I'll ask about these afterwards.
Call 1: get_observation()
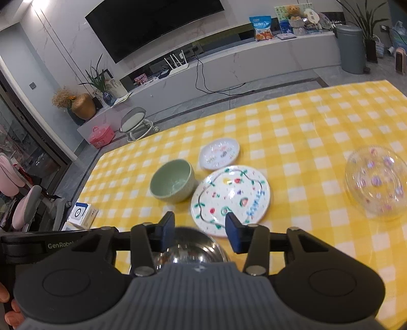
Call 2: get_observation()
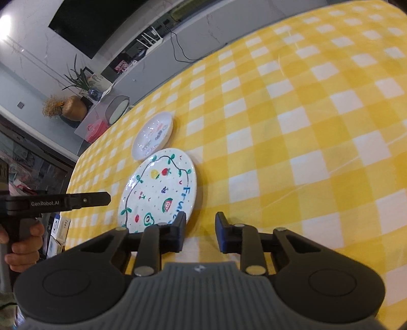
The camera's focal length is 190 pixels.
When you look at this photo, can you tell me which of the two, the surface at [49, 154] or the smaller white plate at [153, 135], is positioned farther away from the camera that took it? surface at [49, 154]
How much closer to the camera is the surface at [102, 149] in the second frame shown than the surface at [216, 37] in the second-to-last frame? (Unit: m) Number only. 0.94
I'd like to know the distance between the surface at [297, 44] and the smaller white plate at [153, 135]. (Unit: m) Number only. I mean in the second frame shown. 0.28
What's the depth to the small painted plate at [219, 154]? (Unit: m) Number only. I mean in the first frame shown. 0.42
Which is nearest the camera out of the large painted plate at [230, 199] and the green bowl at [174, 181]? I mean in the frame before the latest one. large painted plate
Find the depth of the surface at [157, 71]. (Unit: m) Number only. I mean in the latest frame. 1.45
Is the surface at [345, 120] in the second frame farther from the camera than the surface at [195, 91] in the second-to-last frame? Nope.
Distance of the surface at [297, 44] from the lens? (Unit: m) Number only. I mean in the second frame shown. 0.21
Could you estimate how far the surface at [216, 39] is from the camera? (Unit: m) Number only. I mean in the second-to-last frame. 1.43
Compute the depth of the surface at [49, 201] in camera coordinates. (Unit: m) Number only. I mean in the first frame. 1.37
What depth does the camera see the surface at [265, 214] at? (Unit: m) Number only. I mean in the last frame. 0.15
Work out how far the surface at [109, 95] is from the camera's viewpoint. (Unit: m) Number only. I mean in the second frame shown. 1.65
